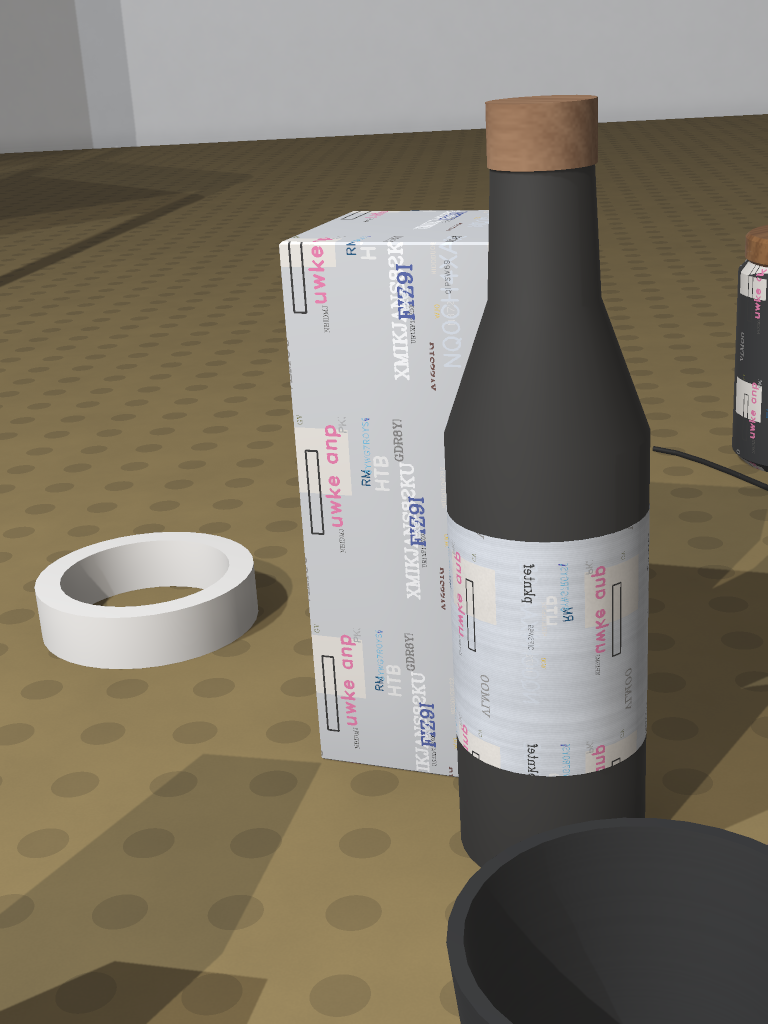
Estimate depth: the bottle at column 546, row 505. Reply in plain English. Along the camera's viewing axis, the bottle at column 546, row 505 is 369 millimetres out.
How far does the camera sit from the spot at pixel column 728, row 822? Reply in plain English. Relative to the camera, the spot at pixel column 728, row 822 sits at a depth of 441 millimetres.
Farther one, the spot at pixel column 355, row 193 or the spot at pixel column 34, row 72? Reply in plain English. When the spot at pixel column 355, row 193 and the spot at pixel column 34, row 72 are compared by camera distance, the farther is the spot at pixel column 34, row 72.
